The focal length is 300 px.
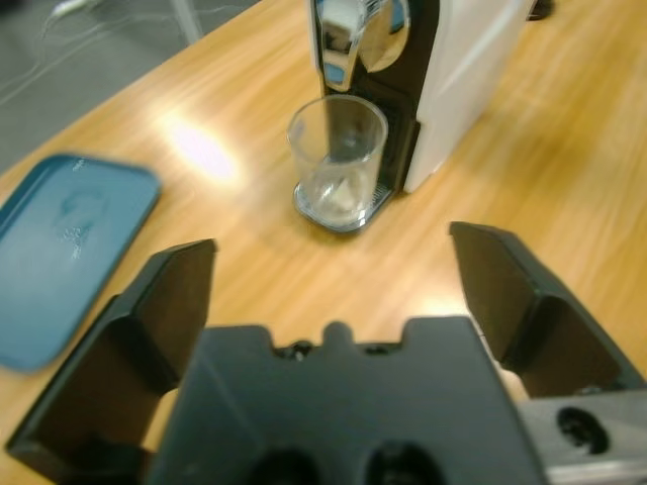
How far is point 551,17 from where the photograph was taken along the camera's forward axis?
1.499 ft

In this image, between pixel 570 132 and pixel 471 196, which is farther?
pixel 570 132

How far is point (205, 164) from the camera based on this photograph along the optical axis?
0.356 meters

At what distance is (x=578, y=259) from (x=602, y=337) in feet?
0.961

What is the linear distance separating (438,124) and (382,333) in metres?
0.184

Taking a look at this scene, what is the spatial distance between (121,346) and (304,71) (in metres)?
0.453

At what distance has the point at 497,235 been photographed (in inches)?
3.59

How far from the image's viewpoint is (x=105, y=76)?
1.643 meters

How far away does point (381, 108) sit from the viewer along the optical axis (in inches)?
9.00

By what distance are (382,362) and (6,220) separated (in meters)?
0.463

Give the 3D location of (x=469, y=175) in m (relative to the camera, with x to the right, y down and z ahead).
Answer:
(0.155, -0.097, 0.334)

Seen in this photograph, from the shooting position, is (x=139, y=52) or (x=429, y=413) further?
(x=139, y=52)

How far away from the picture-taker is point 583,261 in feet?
0.943

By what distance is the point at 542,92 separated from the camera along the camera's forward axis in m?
0.386

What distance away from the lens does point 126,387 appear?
7.2cm

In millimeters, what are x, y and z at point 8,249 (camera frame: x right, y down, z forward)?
(-345, -14, 311)

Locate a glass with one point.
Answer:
(336, 163)

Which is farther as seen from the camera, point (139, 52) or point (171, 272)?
point (139, 52)
